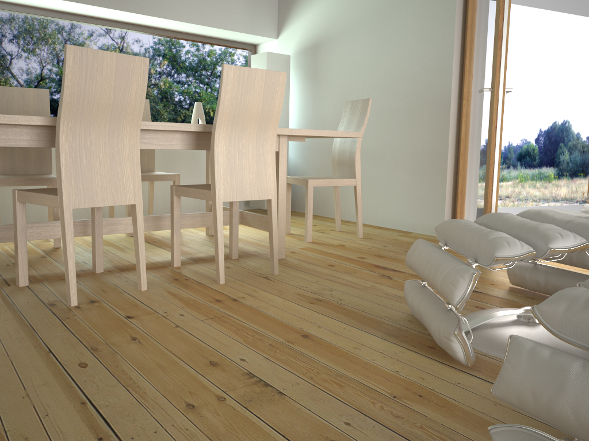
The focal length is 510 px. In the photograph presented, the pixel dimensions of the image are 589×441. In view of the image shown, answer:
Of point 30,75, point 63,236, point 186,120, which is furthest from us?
point 186,120

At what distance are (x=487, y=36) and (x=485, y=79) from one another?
0.26 metres

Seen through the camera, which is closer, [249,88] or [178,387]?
[178,387]

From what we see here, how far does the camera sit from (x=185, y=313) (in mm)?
1980

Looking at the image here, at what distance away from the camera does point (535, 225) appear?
5.34 feet

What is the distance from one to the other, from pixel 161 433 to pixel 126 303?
102 cm

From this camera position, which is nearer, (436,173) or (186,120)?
(436,173)

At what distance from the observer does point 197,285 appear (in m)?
2.39

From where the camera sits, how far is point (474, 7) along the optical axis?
353cm

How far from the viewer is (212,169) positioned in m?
2.40

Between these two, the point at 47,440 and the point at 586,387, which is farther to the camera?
the point at 47,440

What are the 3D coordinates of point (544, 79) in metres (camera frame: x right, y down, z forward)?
(10.27, -5.16, 20.91)

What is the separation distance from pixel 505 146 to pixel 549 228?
2055 cm

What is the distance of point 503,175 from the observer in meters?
20.6

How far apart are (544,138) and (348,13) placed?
19507 mm

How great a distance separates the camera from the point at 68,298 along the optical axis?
204cm

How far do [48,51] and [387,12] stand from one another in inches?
115

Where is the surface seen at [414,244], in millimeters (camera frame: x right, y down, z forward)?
(463, 154, 1969)

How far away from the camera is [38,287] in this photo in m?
2.29

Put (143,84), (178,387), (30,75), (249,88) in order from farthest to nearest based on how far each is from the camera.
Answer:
1. (30,75)
2. (249,88)
3. (143,84)
4. (178,387)

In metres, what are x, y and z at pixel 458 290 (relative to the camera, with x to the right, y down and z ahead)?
(0.48, 0.25, 1.49)

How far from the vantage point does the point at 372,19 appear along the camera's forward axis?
14.1ft

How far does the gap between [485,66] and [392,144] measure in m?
1.17
